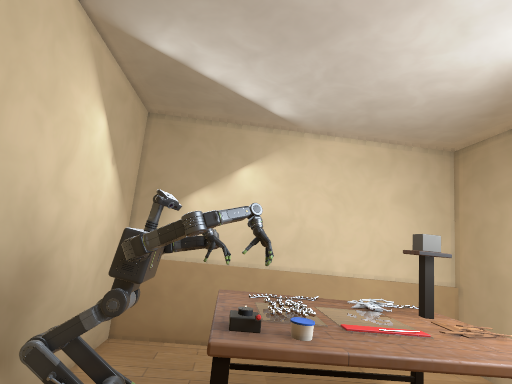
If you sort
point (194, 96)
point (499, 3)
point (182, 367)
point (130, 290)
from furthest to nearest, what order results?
point (194, 96) > point (182, 367) > point (499, 3) > point (130, 290)

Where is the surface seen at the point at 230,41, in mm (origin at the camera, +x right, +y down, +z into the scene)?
(-186, -1095, 2194)

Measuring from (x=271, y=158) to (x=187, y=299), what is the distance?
1.878m

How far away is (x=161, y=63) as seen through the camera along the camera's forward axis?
101.05 inches

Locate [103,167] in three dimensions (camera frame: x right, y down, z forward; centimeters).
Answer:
(-130.9, -21.0, 258.8)

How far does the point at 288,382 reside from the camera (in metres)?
2.553

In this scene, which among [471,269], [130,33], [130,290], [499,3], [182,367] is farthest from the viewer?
[471,269]

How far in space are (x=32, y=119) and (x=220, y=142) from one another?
216.7 cm

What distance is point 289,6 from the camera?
5.974ft

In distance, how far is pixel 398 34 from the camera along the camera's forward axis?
1959mm

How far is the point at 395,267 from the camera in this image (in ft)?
11.809

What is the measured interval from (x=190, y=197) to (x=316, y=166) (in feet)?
5.145

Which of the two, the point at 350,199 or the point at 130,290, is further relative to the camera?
the point at 350,199

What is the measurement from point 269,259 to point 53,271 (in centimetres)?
157.1

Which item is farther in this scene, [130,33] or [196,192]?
[196,192]

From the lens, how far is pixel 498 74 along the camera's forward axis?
2260 millimetres

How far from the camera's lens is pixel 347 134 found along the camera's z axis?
3.695m

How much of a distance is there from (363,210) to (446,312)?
150.0 cm

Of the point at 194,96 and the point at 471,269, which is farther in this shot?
the point at 471,269

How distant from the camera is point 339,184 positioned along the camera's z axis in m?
3.703

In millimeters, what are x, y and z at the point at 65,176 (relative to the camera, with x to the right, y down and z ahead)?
(-1281, -104, 2027)

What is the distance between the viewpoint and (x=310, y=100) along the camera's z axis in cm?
294.4

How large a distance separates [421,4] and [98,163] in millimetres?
2510
